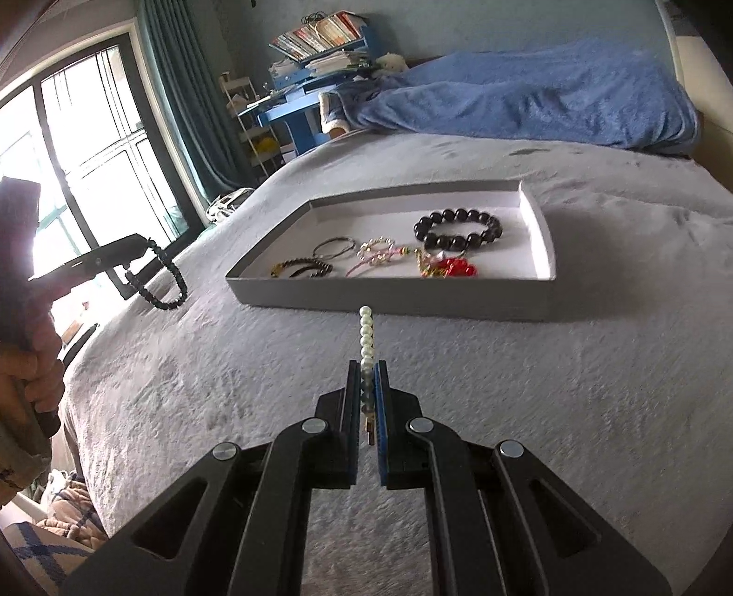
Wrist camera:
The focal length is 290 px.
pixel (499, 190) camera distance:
29.4 cm.
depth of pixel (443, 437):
7.2 cm.
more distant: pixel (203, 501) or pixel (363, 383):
Pixel (363, 383).
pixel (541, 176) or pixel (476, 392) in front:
Pixel (476, 392).
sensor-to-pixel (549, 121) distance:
60.0 cm.
